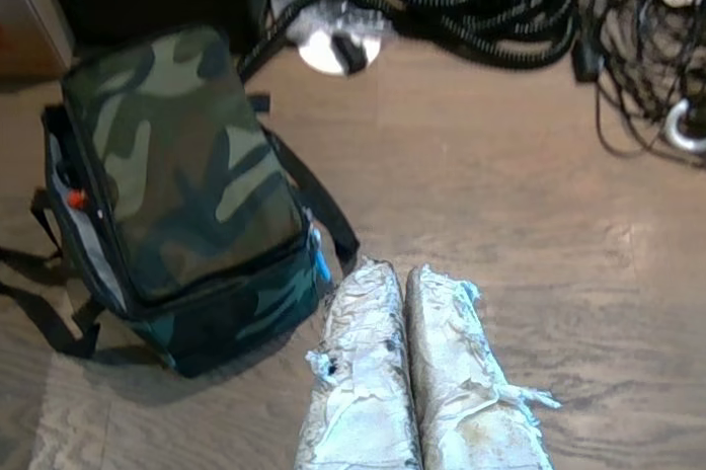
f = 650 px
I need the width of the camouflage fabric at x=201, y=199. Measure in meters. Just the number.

0.162

